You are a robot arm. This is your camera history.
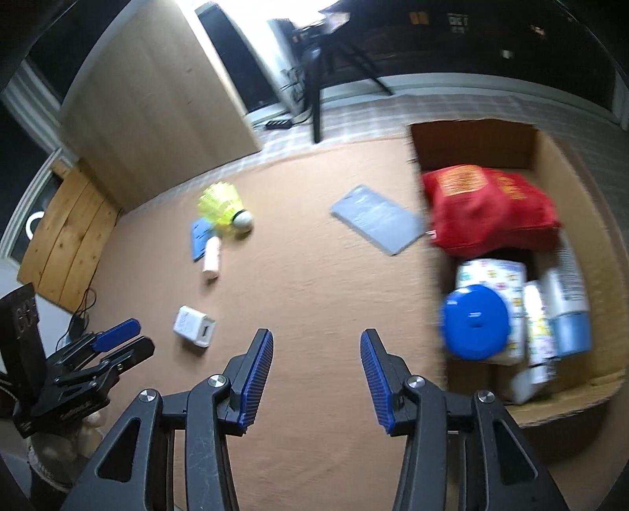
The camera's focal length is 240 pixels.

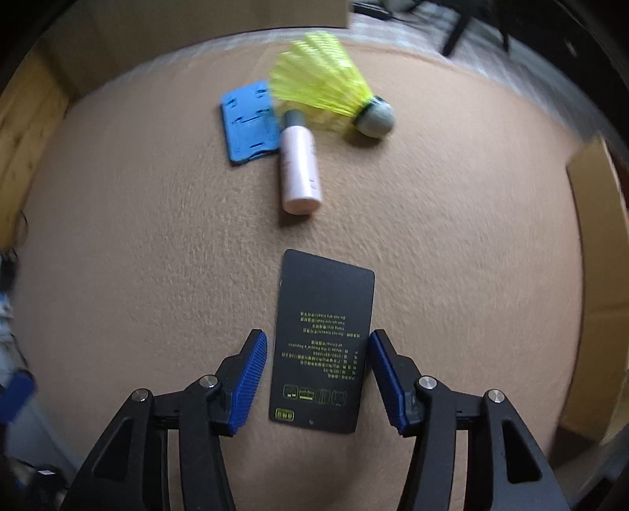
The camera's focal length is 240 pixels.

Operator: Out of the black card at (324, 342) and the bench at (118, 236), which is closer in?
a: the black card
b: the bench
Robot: a: the black card
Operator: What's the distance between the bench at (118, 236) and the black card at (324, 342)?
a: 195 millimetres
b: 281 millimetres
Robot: a: 195 millimetres
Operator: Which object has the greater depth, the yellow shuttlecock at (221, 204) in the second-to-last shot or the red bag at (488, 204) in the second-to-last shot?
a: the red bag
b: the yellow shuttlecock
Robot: b: the yellow shuttlecock
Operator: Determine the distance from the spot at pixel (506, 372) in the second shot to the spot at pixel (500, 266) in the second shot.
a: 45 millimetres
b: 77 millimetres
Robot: b: 77 millimetres
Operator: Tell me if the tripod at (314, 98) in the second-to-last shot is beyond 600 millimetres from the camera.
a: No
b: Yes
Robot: a: No
